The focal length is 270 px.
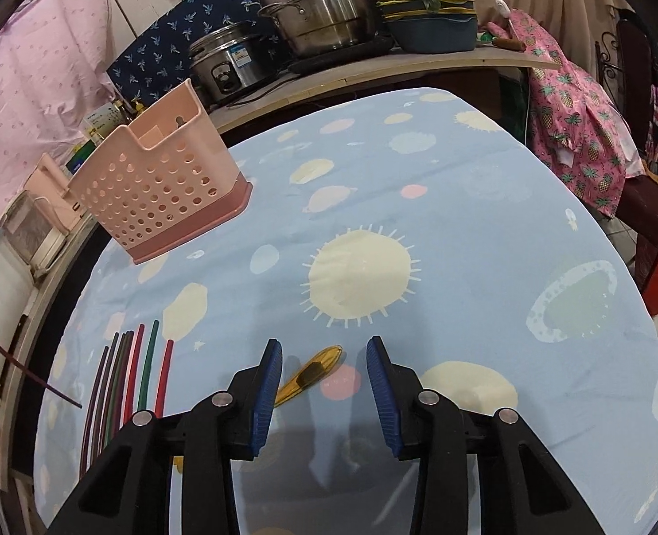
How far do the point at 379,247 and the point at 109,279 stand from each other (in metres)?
0.386

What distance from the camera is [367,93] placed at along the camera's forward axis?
455mm

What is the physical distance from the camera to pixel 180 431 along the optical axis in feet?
0.209

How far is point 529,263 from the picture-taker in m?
0.119

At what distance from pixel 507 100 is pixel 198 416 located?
82.0 cm

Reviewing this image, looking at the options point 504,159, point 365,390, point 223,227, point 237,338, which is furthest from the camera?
point 223,227

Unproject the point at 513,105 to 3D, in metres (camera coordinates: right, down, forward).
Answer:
(0.484, -0.431, 0.506)

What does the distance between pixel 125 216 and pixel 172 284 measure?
11.3 centimetres

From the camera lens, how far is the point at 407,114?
28.5 cm

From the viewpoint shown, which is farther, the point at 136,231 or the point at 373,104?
the point at 373,104

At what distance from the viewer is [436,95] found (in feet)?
1.036

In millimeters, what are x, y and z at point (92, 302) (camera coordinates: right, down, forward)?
(-350, 48, 292)

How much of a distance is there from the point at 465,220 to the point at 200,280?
201 mm

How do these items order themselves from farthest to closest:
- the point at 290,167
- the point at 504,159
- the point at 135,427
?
the point at 290,167 > the point at 504,159 > the point at 135,427

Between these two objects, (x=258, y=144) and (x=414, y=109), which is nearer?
(x=414, y=109)

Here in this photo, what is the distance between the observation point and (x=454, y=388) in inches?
3.89

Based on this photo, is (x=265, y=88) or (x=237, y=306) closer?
(x=237, y=306)

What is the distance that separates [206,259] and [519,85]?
78.6 cm

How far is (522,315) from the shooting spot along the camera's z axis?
0.105m

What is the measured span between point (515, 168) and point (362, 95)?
0.397 m

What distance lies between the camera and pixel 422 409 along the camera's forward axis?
7.1 centimetres

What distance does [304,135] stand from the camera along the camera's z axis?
0.342 meters

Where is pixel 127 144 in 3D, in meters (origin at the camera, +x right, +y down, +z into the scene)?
(-0.181, -0.115, 0.181)
